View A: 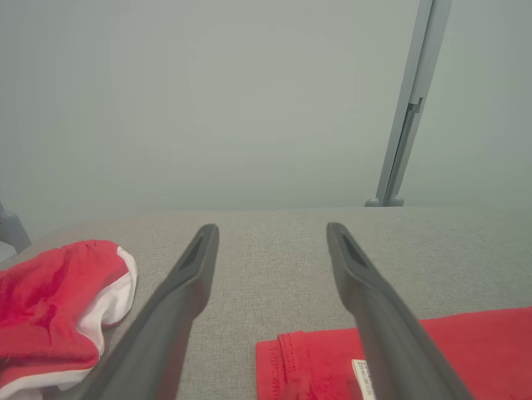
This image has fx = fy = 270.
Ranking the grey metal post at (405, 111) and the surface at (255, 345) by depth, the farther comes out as the grey metal post at (405, 111).
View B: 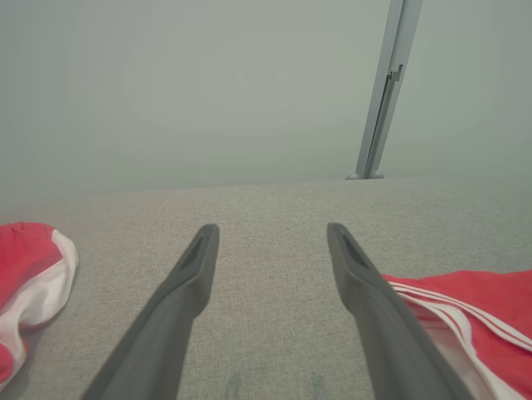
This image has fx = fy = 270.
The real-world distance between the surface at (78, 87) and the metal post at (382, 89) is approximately 64 centimeters.
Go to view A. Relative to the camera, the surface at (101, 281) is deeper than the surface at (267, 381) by 6 centimeters.
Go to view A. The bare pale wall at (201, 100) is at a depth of 60 centimeters.
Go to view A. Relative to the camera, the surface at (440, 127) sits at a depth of 67 centimeters.
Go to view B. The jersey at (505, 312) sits 17 centimeters from the camera.
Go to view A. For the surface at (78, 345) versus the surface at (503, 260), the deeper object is the surface at (503, 260).
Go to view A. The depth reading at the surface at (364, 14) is 54 centimeters.
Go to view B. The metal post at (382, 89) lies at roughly 62 centimeters from the camera.
